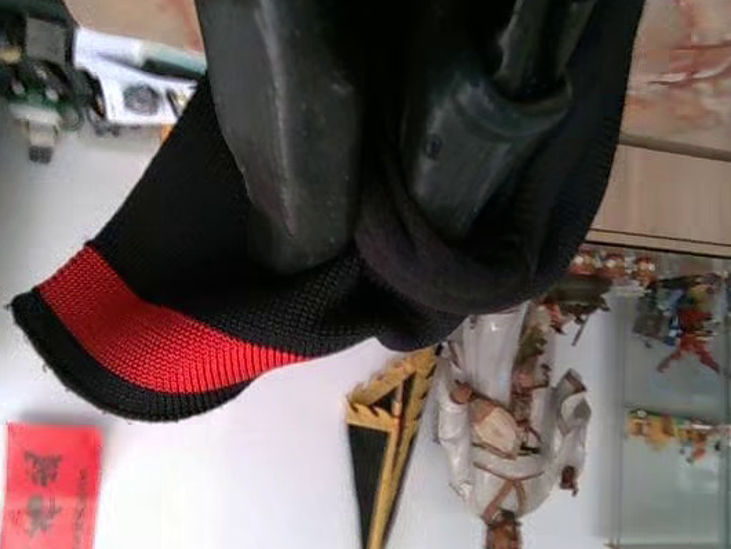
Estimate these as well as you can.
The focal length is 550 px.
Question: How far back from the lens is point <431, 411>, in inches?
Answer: Maybe 50.2 in.

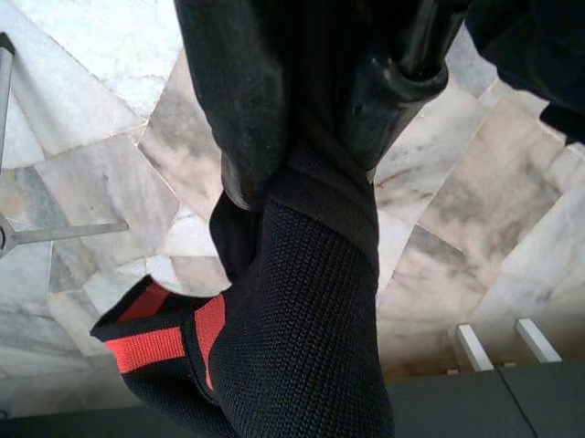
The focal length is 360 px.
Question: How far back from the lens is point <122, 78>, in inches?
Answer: Maybe 27.3 in.

